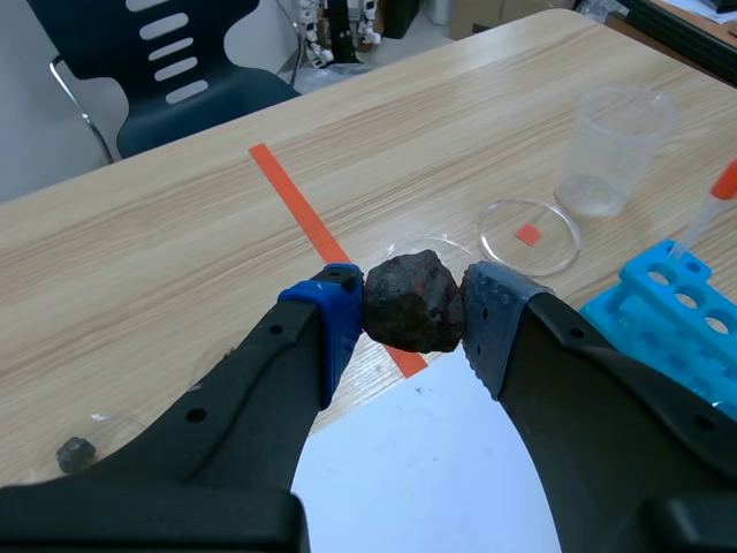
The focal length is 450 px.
Depth estimate for the surface at (539,221), please. (Unit: inches) Number only.
16.8

Of the surface at (109,97) and the surface at (513,315), which sits deeper in the scene?
surface at (109,97)

What's the camera depth reading for the surface at (320,325) (inches)? Number only.
4.6

